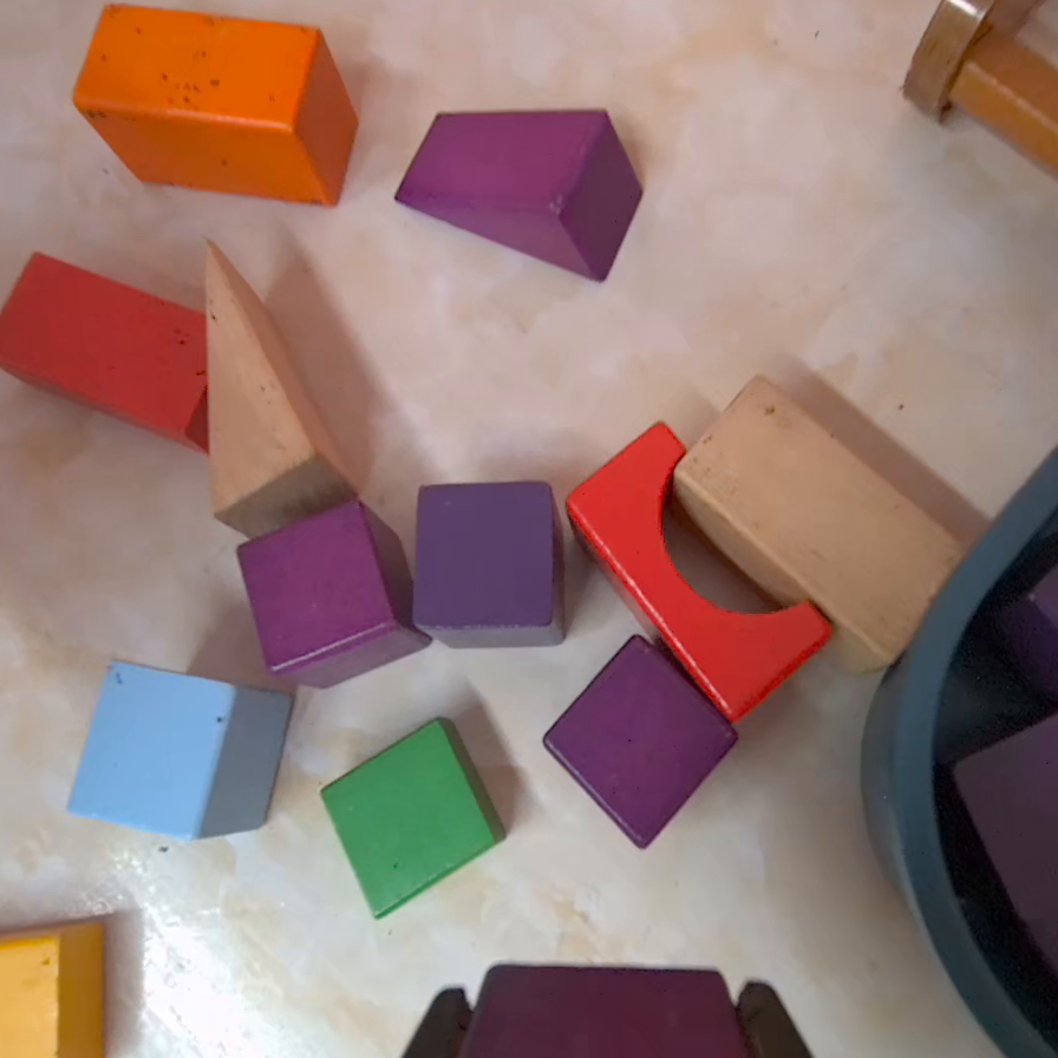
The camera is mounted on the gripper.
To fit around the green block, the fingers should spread 3 cm.
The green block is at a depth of 17 cm.
